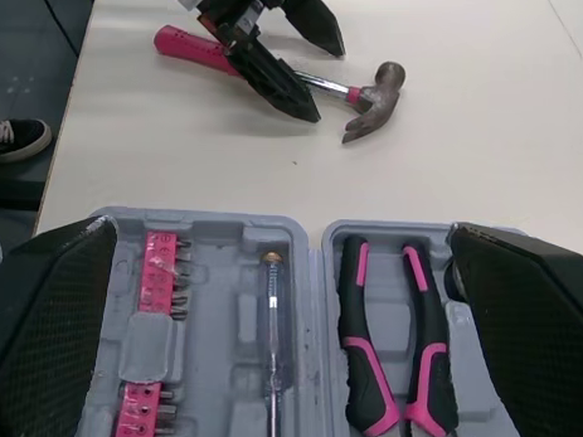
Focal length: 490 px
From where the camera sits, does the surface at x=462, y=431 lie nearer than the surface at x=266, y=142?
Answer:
yes
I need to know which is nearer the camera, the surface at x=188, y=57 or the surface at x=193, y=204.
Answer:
surface at x=193, y=204
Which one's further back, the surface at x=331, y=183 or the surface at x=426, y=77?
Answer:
surface at x=426, y=77
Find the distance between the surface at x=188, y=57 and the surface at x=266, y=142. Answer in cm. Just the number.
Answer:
9.3
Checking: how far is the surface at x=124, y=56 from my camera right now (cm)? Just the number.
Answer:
35.0
